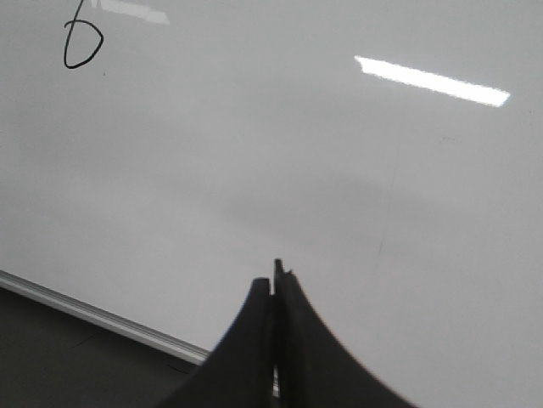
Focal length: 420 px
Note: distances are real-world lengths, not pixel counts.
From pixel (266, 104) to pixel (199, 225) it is 12.0 cm.
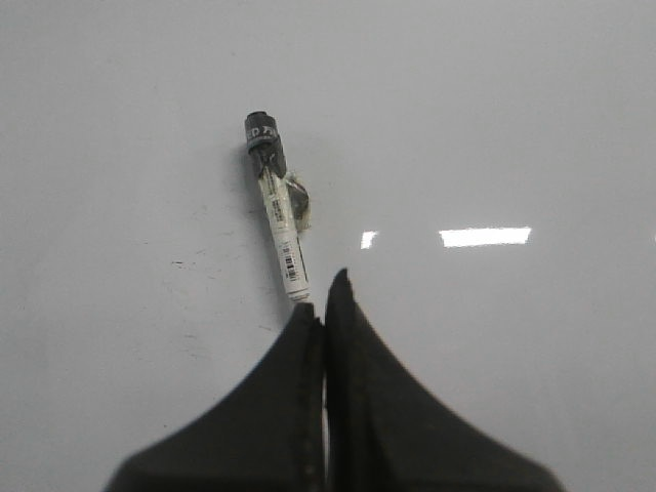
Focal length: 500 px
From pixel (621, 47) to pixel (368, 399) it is 35.4 cm.
